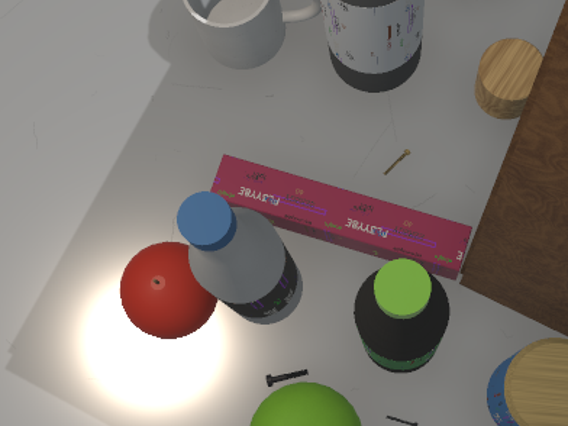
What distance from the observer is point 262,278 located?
0.56 meters

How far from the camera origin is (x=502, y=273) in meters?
0.58

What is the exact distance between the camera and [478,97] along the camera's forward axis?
714 mm

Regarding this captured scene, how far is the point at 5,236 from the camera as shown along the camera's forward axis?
0.75 m

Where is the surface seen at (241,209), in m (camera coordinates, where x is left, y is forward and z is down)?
(0.027, 0.575, -0.002)

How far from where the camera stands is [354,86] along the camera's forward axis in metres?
0.74

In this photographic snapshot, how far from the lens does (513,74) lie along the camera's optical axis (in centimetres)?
68.2

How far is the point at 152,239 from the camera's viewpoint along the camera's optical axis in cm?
73.2

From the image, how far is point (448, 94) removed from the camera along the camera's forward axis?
73.1 centimetres

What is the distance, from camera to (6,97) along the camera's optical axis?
77.8 centimetres

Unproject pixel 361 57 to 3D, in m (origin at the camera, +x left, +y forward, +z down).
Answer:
(-0.058, 0.674, -0.116)

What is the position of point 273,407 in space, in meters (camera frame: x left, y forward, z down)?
(0.008, 0.622, 0.136)
